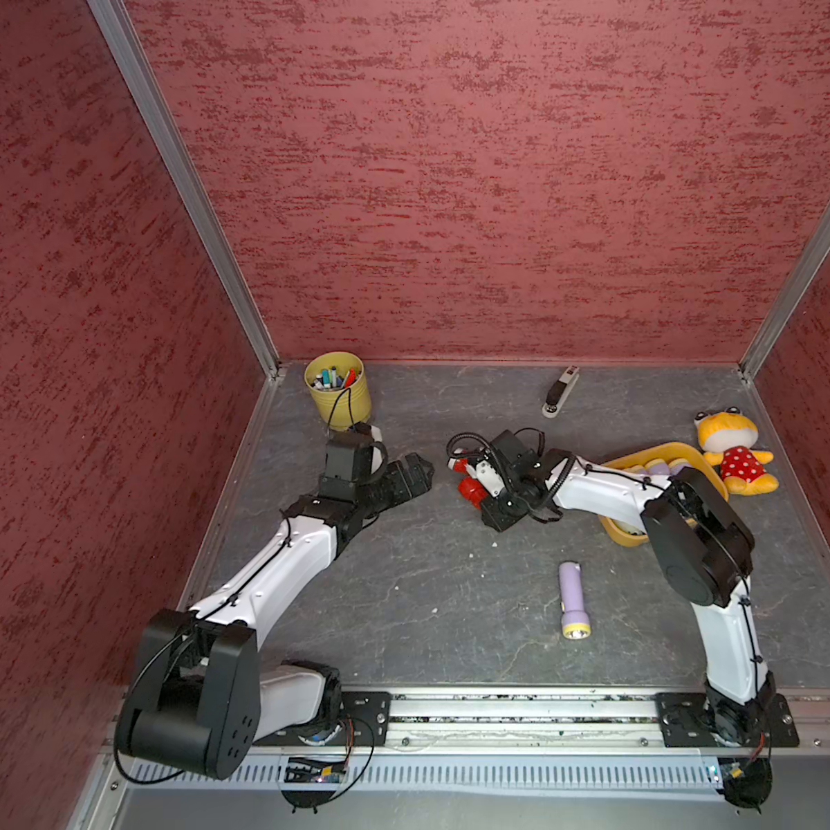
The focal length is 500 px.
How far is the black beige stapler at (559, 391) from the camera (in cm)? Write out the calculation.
Edge pixels: (546, 417), (572, 365)
Actual size ≈ 13.9 cm
Size in pixels = √((572 − 546)² + (417 − 365)²) = 58 px
Distance from the camera = focal length × actual size ÷ size in pixels = 500 × 13.9 ÷ 58 = 119.8 cm
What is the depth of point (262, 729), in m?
0.515
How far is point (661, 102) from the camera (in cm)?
80.6
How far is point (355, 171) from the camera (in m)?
0.894
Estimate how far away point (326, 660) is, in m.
0.818
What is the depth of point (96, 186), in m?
0.713
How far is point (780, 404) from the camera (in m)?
1.168
